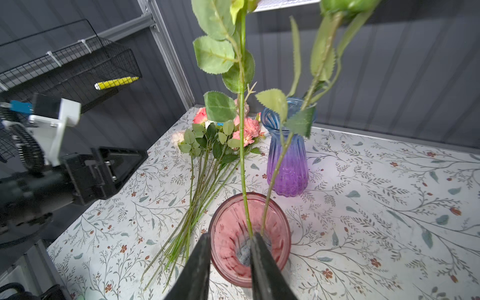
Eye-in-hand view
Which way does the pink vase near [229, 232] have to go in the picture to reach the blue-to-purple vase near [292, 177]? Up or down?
up

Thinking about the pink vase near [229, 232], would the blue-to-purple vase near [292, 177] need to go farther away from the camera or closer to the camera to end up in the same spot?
closer

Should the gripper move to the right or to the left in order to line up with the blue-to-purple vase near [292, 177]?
right

